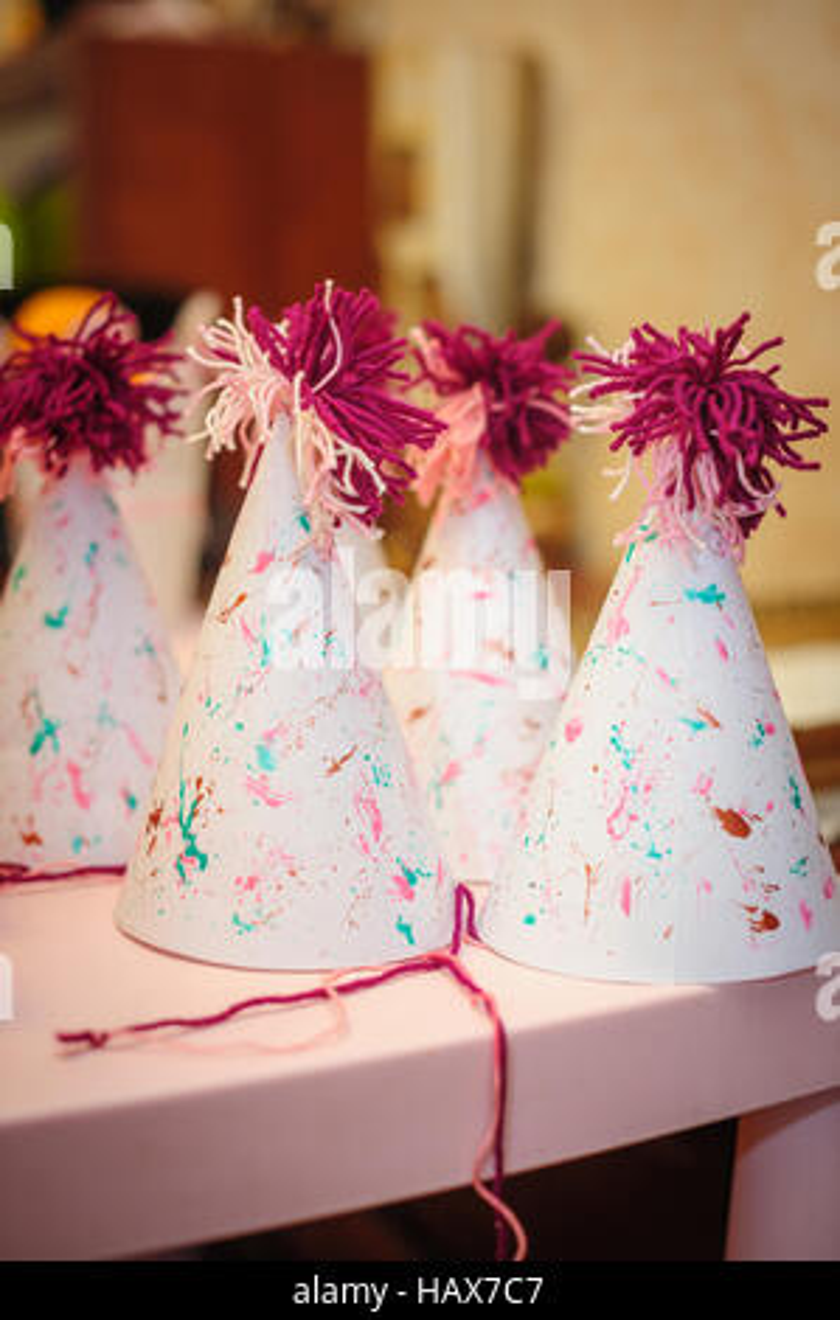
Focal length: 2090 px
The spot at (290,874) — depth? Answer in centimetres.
69.4
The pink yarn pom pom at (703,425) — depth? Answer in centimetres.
69.2
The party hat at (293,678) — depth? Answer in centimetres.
70.6
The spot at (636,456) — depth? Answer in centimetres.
71.2
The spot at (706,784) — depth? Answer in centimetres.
69.6
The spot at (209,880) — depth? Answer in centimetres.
70.0
